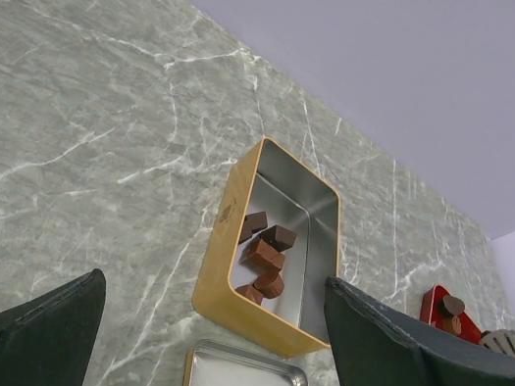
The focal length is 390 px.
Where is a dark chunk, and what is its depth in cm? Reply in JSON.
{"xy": [279, 237], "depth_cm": 37.1}
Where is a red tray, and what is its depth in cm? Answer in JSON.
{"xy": [431, 315], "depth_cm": 50.8}
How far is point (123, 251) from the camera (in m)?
0.30
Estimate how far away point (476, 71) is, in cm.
57.5
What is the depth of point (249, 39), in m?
0.56
